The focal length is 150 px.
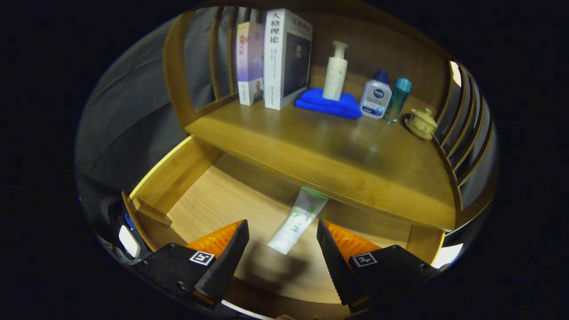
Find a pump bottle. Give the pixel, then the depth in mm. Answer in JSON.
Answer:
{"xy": [334, 71], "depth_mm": 236}

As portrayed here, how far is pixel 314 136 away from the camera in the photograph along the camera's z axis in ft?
0.69

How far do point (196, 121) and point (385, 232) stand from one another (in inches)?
17.60

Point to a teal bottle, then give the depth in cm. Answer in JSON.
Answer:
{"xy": [398, 100], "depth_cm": 21.7}

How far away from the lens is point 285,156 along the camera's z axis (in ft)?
0.59

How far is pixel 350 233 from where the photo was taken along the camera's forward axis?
0.11 m

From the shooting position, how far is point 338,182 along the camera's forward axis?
15.3 cm

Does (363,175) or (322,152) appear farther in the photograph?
(322,152)

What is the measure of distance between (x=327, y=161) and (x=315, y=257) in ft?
0.57

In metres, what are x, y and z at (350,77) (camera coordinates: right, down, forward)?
(0.175, -0.284, 0.304)

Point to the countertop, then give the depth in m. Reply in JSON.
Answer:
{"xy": [338, 155], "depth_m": 0.183}

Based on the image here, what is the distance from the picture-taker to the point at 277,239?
0.615 feet

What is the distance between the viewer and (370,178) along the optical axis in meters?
0.16

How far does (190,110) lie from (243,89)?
11.8 centimetres

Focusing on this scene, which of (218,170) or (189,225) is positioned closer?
(189,225)

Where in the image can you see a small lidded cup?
(421, 123)

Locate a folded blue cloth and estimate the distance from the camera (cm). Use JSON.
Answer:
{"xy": [329, 106], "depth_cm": 25.9}

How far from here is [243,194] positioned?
26.8 cm

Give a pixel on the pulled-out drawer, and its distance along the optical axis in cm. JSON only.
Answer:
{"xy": [186, 178], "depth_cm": 25.4}

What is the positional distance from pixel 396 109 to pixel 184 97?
435mm

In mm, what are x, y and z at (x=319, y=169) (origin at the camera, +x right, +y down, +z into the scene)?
(37, 5, 166)

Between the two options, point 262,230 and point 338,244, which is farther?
point 262,230

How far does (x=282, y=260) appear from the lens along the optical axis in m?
0.18
